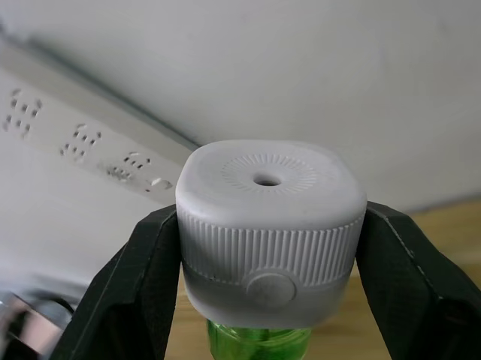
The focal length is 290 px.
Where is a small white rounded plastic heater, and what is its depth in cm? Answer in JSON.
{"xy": [270, 226], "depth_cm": 7.1}
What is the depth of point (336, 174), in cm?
9.3
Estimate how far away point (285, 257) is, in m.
0.07
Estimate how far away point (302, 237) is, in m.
0.07
